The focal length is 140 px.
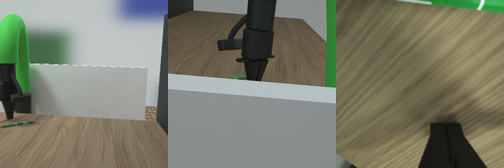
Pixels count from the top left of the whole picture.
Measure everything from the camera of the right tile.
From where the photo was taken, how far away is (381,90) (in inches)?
3.74

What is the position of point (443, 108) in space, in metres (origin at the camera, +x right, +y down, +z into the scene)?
(0.016, 0.017, 0.095)

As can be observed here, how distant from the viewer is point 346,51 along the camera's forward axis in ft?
0.28

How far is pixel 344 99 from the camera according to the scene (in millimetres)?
101

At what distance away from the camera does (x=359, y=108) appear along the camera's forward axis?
0.10 metres

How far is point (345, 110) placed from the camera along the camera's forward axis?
0.343ft

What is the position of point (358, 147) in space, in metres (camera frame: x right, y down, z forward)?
(-0.051, 0.052, 0.118)

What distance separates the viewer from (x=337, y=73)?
0.09m

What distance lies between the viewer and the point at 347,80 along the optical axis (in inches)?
3.72

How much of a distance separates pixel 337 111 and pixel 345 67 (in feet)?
0.12

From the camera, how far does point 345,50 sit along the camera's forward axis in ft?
0.28

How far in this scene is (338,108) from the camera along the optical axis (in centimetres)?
10.4

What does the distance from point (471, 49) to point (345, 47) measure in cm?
7.4

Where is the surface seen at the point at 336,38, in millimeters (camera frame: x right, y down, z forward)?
(-49, -27, 84)
